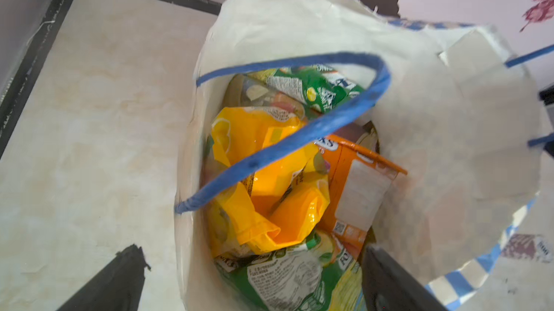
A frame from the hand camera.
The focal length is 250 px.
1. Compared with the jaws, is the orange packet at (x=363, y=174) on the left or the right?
right
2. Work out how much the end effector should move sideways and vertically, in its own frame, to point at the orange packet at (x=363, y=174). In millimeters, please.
right 127 mm and down 85 mm
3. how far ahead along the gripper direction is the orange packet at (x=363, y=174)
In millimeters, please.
159 mm
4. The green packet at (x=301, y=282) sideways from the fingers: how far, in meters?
right 0.04 m
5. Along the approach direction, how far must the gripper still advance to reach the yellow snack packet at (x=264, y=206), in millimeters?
90 mm
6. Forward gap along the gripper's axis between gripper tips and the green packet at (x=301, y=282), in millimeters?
67 mm
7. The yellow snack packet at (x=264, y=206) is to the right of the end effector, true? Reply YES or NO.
YES
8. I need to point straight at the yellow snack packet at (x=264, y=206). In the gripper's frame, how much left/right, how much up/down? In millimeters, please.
right 13 mm and down 63 mm
